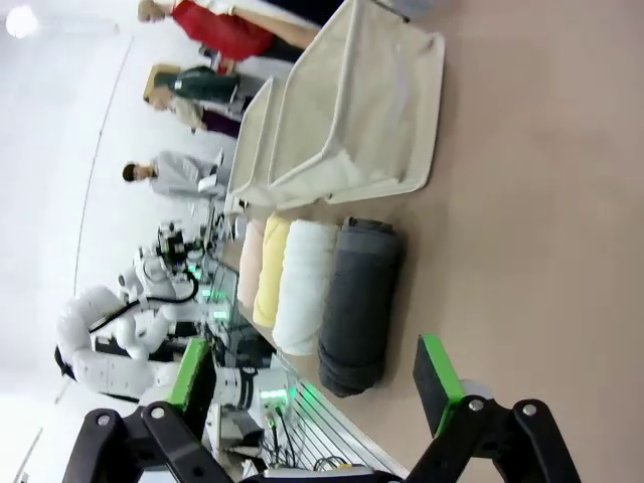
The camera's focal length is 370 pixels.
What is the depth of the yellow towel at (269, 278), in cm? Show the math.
Physical size ≈ 21.7 cm
Endpoints: (262, 325), (279, 216)
Size in the image = √((279 - 262)² + (325 - 216)²) = 110 px
Depth = focal length · physical size / size in the image = 370 · 21.7 / 110 = 73.0 cm
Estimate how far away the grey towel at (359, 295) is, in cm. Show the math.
Physical size ≈ 20.8 cm
Endpoints: (345, 395), (371, 220)
Size in the image = √((371 - 345)² + (395 - 220)²) = 177 px
Depth = focal length · physical size / size in the image = 370 · 20.8 / 177 = 43.5 cm
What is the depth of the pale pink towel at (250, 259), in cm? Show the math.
Physical size ≈ 21.3 cm
Endpoints: (244, 306), (256, 220)
Size in the image = √((256 - 244)² + (306 - 220)²) = 87 px
Depth = focal length · physical size / size in the image = 370 · 21.3 / 87 = 90.6 cm
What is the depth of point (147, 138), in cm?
430.1
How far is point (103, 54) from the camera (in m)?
3.816
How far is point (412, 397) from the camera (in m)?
0.371
